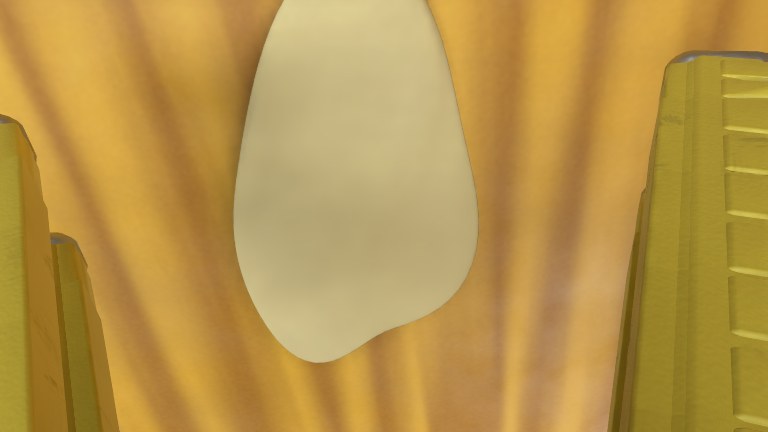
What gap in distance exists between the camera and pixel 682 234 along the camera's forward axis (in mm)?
90

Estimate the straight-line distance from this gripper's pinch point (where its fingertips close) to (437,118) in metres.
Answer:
0.057

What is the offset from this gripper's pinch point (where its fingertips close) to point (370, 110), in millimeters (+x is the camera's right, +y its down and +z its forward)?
(3, -20, 43)

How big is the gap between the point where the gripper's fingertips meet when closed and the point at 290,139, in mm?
52

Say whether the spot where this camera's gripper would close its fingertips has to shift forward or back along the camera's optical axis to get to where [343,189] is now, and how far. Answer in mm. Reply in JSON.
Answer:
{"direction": "forward", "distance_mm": 58}

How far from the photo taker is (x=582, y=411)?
29.4 centimetres

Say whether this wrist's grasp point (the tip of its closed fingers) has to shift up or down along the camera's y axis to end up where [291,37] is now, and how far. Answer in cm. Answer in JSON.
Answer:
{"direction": "up", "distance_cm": 3.6}

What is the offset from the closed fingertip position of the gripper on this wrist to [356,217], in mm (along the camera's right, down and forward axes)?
(-2, 10, 65)

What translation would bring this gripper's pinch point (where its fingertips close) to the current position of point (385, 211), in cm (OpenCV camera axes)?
(0.7, 0.8, 6.6)

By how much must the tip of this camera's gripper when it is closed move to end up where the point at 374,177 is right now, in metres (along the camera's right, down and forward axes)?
(0.004, -0.002, 0.057)

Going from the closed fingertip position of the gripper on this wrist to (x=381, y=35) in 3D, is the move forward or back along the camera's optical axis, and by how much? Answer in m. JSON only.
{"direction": "forward", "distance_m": 0.031}

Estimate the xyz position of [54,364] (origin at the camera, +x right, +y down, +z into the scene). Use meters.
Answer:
(-0.045, 0.020, 0.093)

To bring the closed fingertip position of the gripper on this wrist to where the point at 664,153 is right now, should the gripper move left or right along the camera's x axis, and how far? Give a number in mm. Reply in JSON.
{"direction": "right", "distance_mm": 50}

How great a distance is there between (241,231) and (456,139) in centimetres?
7.2

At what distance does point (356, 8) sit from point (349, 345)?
0.408 ft

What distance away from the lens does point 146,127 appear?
0.640ft

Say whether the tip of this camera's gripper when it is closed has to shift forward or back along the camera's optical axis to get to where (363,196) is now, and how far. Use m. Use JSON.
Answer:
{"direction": "forward", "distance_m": 0.061}

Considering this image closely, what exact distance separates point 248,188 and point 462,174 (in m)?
0.065

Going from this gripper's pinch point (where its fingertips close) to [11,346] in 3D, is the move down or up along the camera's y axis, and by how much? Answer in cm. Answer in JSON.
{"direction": "down", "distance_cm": 2.5}

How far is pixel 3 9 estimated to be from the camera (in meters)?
0.172
